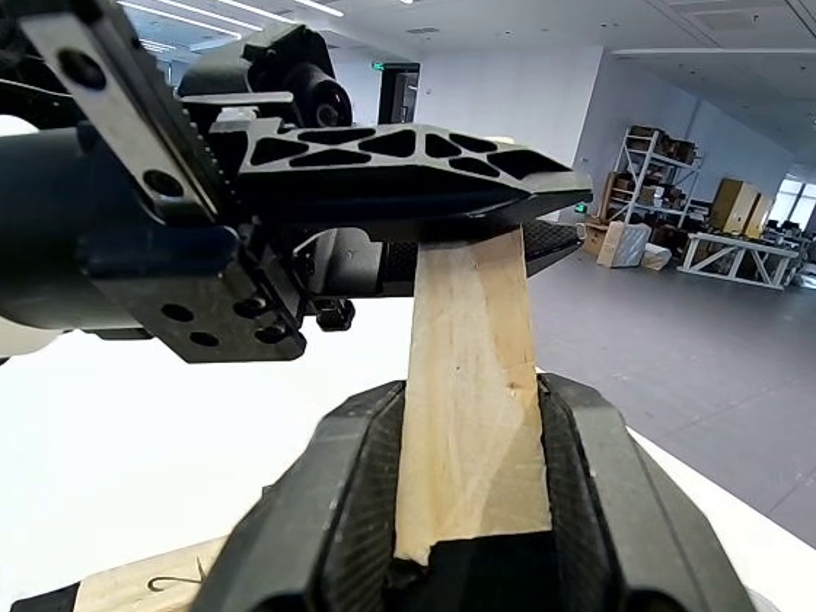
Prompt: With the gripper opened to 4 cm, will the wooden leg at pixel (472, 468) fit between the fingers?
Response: yes

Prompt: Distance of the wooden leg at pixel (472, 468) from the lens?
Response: 84 mm

